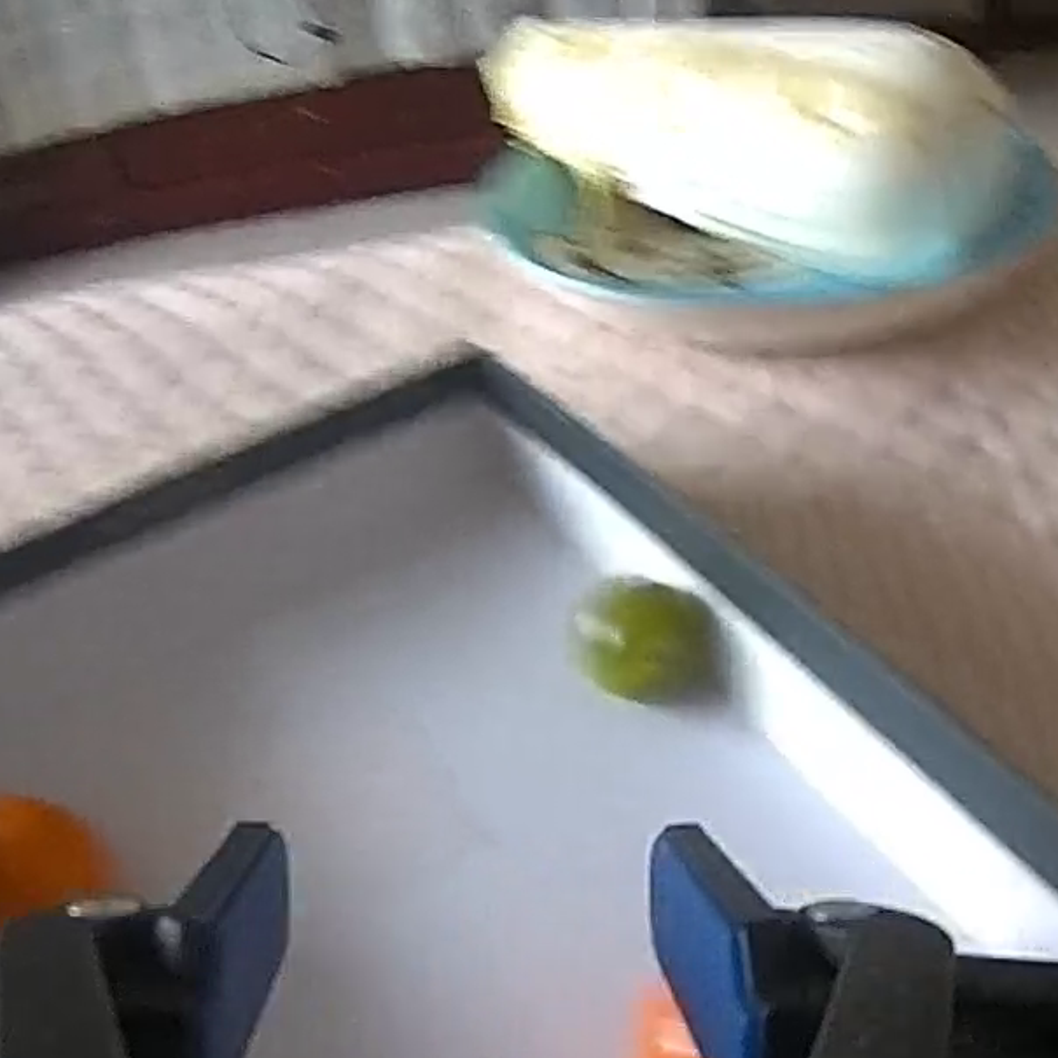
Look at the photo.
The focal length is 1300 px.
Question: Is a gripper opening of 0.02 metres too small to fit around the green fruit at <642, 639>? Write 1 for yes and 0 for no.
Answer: 1

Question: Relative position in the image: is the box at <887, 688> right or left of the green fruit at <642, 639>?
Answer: right

